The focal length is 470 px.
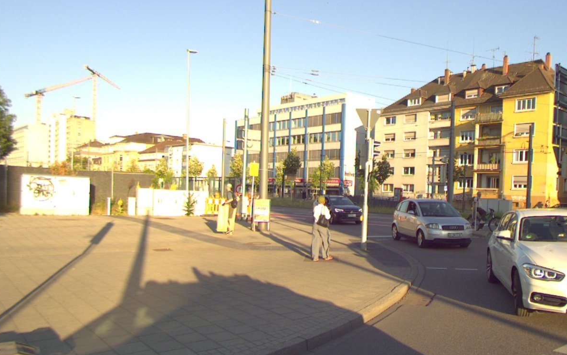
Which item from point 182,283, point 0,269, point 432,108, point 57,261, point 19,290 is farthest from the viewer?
point 432,108

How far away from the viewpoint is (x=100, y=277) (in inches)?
331

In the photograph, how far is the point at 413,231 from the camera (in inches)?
611

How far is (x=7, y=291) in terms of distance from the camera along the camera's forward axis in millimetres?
7076

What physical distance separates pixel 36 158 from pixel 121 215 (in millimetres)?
5190

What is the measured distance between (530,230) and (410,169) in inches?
2730

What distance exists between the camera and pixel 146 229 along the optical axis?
1770cm

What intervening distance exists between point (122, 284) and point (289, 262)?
13.1 feet

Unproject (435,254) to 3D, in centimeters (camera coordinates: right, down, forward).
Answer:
(419, 204, 1267)

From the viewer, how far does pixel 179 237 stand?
15688mm

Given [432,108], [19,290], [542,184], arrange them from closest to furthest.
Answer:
[19,290]
[542,184]
[432,108]

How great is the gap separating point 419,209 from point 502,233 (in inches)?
314

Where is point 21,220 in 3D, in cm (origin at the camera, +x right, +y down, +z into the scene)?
(-1015, 164, 1937)

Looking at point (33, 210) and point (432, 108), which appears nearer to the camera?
point (33, 210)

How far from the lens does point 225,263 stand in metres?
10.5

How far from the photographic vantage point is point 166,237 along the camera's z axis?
15558mm

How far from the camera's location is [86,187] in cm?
2414

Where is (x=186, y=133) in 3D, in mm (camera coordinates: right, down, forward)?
(-6102, -2687, 31121)

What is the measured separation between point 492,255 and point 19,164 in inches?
911

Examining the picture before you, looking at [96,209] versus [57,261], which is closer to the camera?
[57,261]

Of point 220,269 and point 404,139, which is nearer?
point 220,269

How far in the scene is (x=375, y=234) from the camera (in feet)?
60.4

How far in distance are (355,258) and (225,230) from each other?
644 cm
